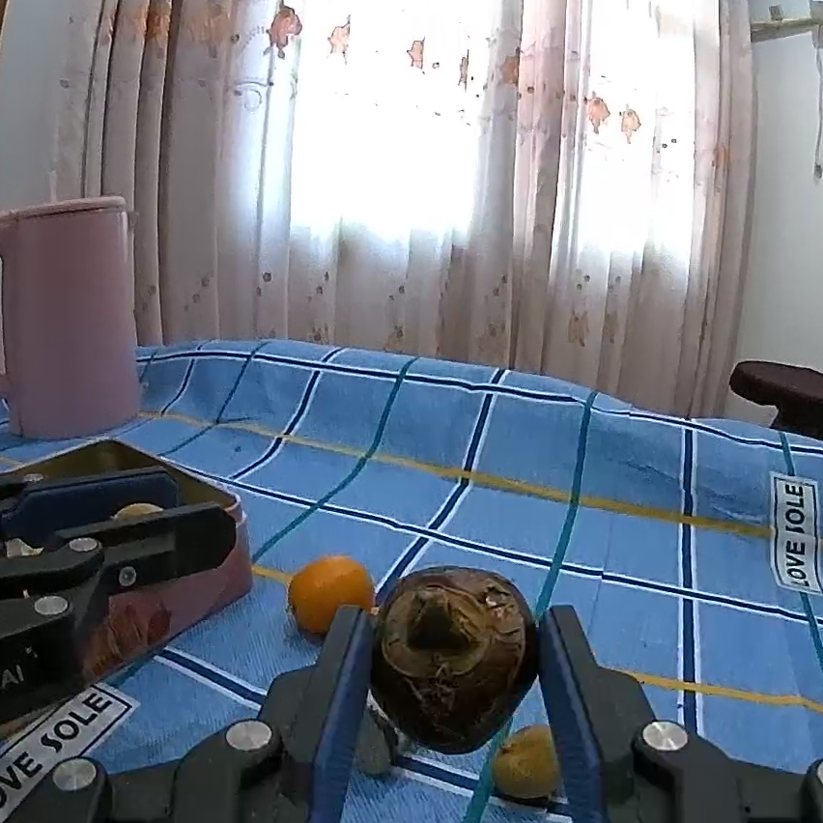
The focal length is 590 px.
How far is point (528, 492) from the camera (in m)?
0.398
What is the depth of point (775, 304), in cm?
216.7
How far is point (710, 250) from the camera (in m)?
2.005
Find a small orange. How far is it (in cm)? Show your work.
Pixel: (333, 581)
Opposite edges: (291, 612), (367, 572)
Span in the image = sqrt((367 - 291)**2 + (612 - 572)**2) = 86 px
True span ~ 3.9 cm
Depth = focal length * true span / span in the image = 590 * 3.9 / 86 = 26.8 cm
